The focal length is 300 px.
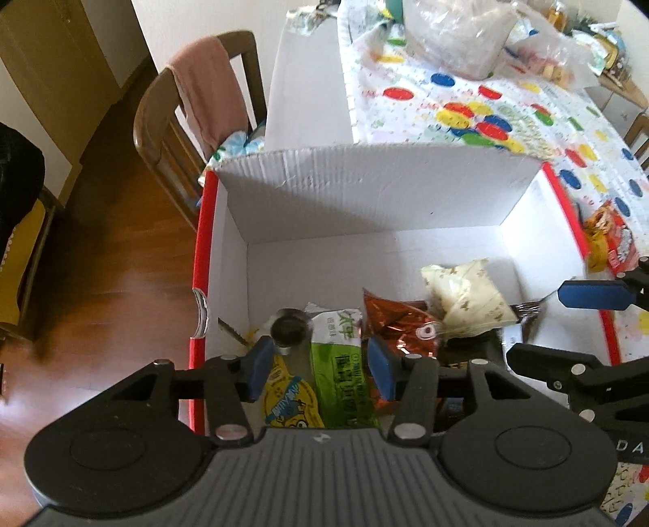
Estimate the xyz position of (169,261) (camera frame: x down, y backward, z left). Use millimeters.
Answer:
(-37, -1129, 617)

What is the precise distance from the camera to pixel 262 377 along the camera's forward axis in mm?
104

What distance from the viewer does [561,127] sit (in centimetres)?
37.7

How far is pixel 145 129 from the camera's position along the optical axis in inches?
15.00

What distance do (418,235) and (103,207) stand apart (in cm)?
162.8

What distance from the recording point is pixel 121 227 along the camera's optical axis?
121.8 cm

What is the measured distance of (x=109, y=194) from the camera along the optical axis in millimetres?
1320

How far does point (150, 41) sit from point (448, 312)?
44.27 inches

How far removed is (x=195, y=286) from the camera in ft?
0.517

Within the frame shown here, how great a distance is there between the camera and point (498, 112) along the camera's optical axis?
383mm

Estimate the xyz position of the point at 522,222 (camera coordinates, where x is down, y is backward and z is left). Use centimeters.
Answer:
(-4.6, -24.7, -19.6)

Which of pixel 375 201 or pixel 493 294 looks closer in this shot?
pixel 493 294

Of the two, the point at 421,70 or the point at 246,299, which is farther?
the point at 421,70

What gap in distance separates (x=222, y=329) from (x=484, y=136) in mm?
408

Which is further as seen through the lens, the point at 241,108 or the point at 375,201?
the point at 241,108

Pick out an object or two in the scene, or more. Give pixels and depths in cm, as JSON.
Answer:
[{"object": "cream packet", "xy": [466, 300], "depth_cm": 21.0}, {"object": "orange-brown Oreo bag", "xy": [395, 324], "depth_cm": 19.4}, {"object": "worktop", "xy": [479, 101], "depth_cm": 39.3}, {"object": "green packet", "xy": [340, 365], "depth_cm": 21.8}]

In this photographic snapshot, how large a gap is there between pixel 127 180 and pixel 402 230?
161.4cm

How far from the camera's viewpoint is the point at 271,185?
0.219m
